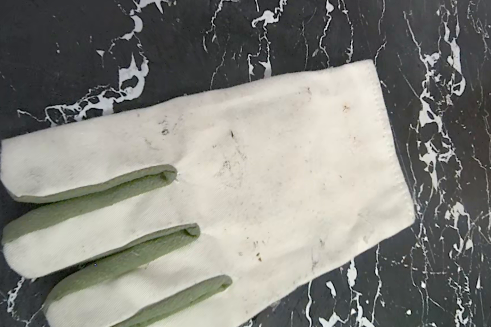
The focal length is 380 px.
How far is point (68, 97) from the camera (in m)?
0.21
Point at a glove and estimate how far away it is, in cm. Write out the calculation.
Location: (213, 185)
Endpoints: (15, 271), (402, 173)
Apparent size = sqrt((402 - 15)**2 + (271 - 173)**2) = 399 px
True size ~ 25.7 cm
Distance from the camera = focal length * true size / apparent size = 380 * 25.7 / 399 = 24.5 cm
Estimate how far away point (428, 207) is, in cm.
32.1
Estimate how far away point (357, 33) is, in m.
0.31
